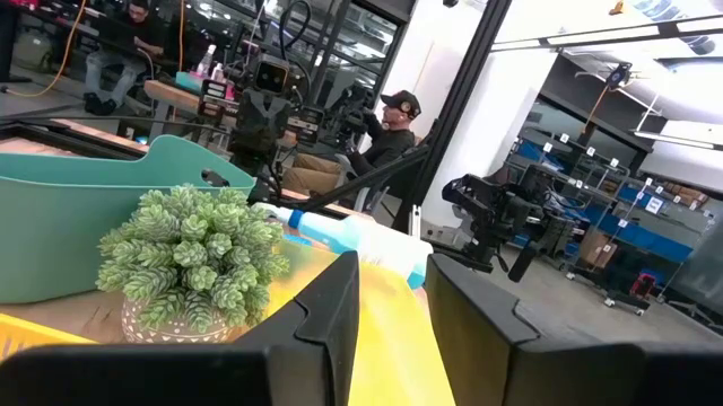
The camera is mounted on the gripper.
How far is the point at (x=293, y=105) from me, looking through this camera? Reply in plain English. 57.5 centimeters from the camera.
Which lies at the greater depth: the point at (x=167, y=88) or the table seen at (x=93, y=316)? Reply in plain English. It would be the point at (x=167, y=88).
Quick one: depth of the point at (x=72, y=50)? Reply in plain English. Looks like 352.1 centimeters.
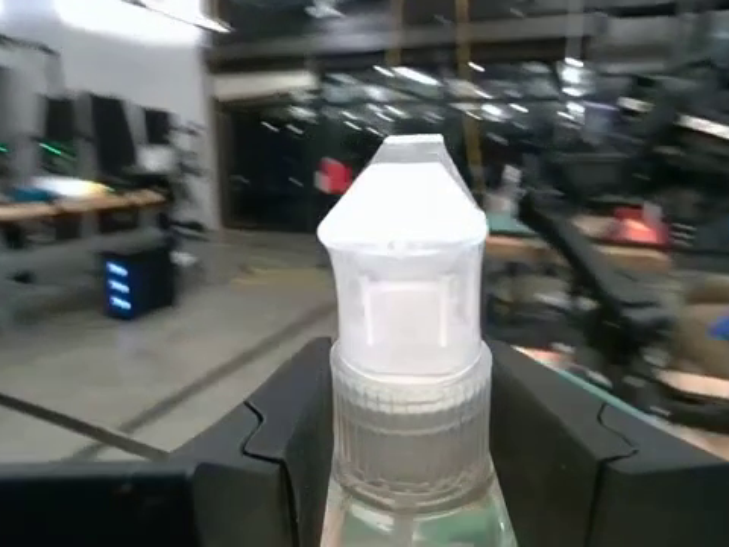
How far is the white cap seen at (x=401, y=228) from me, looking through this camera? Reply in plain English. 7.8 centimeters from the camera.
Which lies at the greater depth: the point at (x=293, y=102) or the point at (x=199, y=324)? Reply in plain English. It would be the point at (x=293, y=102).
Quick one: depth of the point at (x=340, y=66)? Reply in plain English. Looks like 492.5 centimeters.
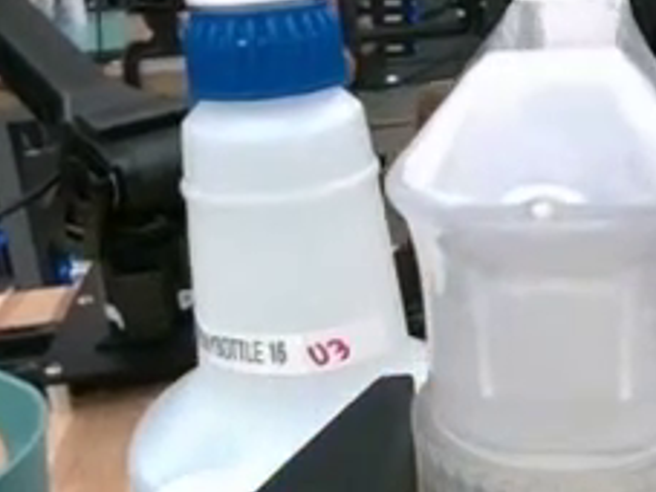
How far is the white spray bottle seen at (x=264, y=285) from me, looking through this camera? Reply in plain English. 19.8 centimeters from the camera.
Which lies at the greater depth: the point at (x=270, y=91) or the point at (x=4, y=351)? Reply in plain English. It would be the point at (x=4, y=351).
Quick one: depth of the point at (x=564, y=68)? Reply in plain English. Looks like 8.6 centimeters.
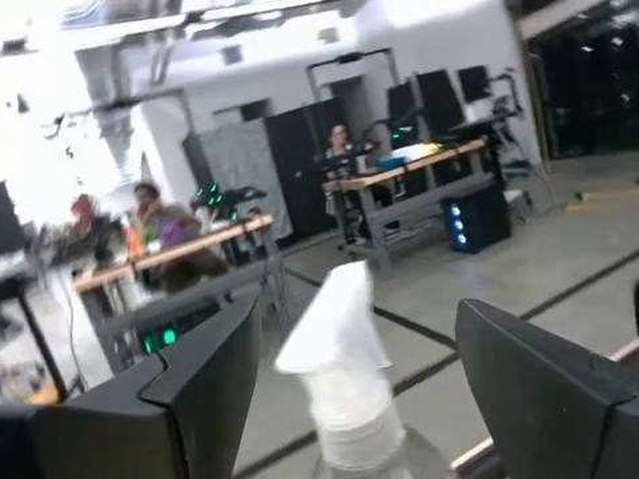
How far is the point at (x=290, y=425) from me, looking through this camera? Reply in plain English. 208.9 centimeters from the camera.
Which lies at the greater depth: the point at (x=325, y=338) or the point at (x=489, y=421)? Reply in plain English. It would be the point at (x=325, y=338).
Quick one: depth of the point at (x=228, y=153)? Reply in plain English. Looks like 487.2 centimeters.
